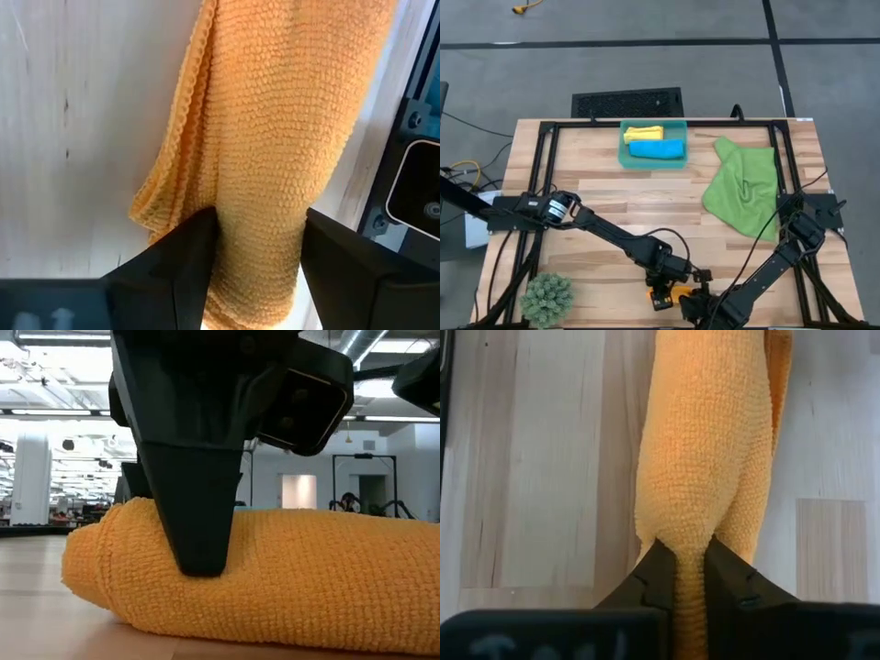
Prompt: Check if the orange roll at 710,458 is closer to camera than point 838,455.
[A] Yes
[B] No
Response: [A] Yes

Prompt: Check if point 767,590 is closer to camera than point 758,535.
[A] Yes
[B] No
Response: [A] Yes

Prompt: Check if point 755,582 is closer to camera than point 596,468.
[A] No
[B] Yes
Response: [B] Yes

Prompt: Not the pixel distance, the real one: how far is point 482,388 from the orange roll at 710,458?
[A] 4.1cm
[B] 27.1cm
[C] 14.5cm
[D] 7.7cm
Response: [D] 7.7cm

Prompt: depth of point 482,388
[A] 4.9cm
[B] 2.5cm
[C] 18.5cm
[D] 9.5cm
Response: [D] 9.5cm

